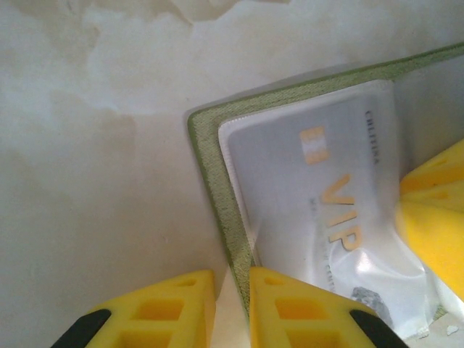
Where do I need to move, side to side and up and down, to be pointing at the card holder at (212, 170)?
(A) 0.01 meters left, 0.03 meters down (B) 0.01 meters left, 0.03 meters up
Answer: (B) 0.01 meters left, 0.03 meters up
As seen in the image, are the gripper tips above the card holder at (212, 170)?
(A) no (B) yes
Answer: (A) no
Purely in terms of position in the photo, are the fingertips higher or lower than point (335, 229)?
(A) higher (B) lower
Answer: (B) lower
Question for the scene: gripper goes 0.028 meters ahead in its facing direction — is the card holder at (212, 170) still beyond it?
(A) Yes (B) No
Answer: (B) No
